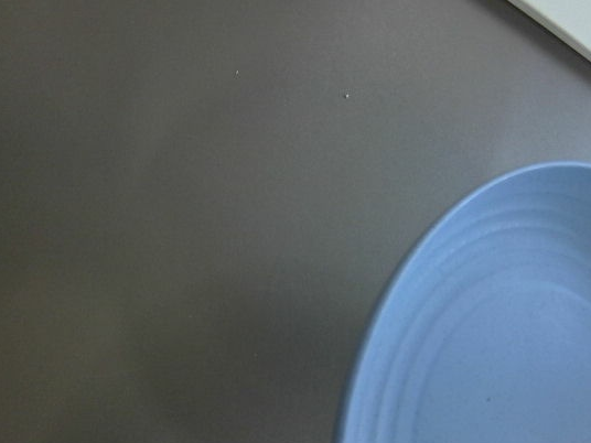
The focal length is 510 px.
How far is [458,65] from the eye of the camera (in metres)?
0.317

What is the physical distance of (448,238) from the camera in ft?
0.613

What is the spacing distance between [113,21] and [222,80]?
0.057 m

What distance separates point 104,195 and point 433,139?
0.188 meters

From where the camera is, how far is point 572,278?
21.6 centimetres

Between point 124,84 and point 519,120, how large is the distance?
0.795 feet

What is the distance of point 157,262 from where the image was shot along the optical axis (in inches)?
9.44

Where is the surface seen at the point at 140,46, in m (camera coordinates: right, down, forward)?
(-0.074, -0.083, 0.245)

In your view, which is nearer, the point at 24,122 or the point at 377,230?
the point at 24,122

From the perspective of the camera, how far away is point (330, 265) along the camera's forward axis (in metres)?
0.275

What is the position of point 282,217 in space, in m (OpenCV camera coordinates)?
(-0.007, -0.002, 0.268)

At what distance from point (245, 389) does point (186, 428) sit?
3.2 centimetres

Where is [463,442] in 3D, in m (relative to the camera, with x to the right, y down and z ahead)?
(0.062, 0.082, 0.190)

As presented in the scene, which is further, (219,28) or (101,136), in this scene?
(219,28)

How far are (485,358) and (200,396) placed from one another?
0.426 feet

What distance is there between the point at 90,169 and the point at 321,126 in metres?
0.120

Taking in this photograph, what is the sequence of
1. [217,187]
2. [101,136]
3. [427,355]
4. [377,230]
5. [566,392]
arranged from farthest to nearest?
1. [377,230]
2. [217,187]
3. [101,136]
4. [566,392]
5. [427,355]

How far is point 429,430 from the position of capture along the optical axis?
0.186 meters

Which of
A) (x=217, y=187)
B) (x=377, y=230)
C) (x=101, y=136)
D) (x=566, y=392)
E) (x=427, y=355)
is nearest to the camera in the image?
(x=427, y=355)

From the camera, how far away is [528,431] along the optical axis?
0.657 ft

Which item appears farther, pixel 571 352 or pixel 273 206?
pixel 273 206

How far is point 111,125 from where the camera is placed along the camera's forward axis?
238 millimetres

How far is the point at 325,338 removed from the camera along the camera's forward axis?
27.0 cm
